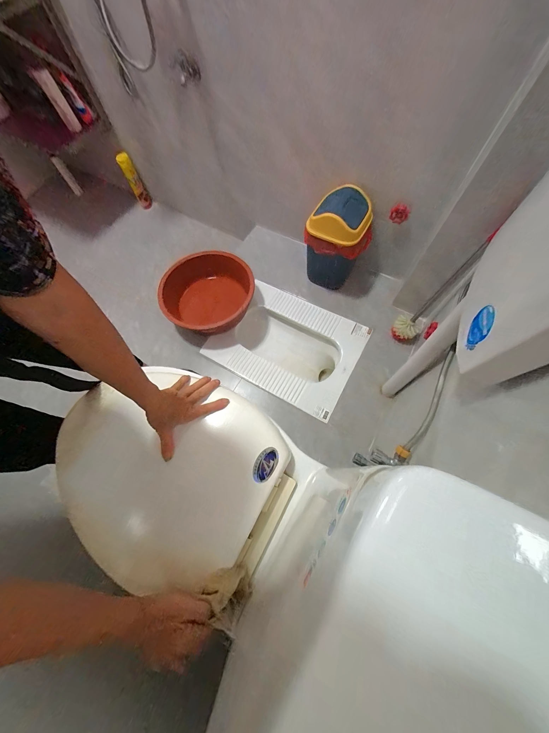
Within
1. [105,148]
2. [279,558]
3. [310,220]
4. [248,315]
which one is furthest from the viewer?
[105,148]

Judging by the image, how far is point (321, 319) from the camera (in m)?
1.130

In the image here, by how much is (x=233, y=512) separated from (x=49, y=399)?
525mm

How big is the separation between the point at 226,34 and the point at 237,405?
112.8 cm

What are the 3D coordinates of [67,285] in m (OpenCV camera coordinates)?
(-0.221, -0.087, 0.273)

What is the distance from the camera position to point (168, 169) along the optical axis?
1.282 meters

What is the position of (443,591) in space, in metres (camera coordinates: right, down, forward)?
(0.113, 0.150, 0.170)

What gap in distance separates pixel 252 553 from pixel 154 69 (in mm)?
1506

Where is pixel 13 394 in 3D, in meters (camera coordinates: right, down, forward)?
(-0.554, 0.059, 0.541)

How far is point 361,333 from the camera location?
3.521 feet

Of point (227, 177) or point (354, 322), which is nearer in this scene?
point (354, 322)

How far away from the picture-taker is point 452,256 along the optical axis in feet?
2.985

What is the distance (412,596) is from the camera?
18.0 cm

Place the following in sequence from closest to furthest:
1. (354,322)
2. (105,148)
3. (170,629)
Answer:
1. (170,629)
2. (354,322)
3. (105,148)

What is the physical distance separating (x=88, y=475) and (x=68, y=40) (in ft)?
5.468

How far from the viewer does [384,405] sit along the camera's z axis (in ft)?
3.001

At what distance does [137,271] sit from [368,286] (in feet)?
4.334

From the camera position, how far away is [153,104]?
1.033 meters

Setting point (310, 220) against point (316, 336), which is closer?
point (310, 220)

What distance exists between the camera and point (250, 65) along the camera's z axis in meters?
0.827

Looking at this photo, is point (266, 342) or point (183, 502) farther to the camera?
point (266, 342)

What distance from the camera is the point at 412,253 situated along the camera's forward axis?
102.3 centimetres

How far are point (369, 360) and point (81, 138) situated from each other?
1.807 meters
